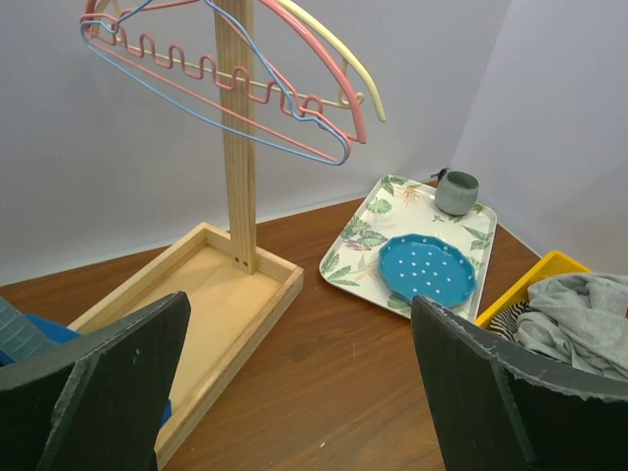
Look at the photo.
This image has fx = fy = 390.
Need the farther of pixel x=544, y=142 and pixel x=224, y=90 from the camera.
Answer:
pixel x=544, y=142
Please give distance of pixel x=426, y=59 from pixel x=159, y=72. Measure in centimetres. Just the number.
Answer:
56.3
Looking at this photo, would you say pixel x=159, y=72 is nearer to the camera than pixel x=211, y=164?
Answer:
Yes.
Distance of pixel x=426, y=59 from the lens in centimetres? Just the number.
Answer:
84.7
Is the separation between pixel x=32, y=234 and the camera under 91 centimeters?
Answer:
Yes.
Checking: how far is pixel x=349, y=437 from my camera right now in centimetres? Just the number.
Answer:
53.6
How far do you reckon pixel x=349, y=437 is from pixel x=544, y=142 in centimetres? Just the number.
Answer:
75.8
